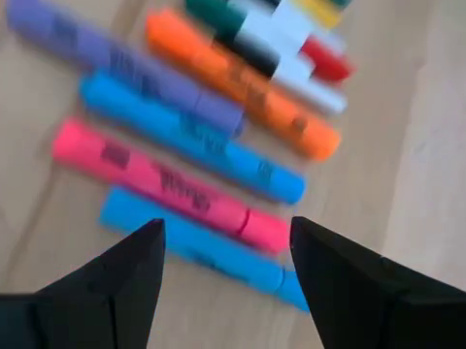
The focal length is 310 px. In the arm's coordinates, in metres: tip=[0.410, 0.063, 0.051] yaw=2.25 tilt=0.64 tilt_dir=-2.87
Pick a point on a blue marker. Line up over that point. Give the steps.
Blue marker: pixel (193, 243)
Where the gripper would land: (195, 233)
Offset right in the picture ~ -0.001 m
Offset up in the picture ~ -0.004 m
Picture right, in the arm's axes = (cos(yaw), sin(yaw)) = (cos(2.25), sin(2.25)) = (-0.628, 0.778)
Picture up, in the arm's axes = (-sin(yaw), cos(yaw)) = (-0.778, -0.628)
Move = offset right * picture right + offset up * picture up = -0.001 * (-0.628, 0.778) + (-0.004) * (-0.778, -0.628) = (0.004, 0.002) m
Goal = tip + move = (0.410, 0.063) + (0.004, 0.002) = (0.414, 0.065) m
Length of the move = sqrt(0.004**2 + 0.002**2) = 0.004 m
Already lined up (within 0.02 m)? 0.004 < 0.02, so yes
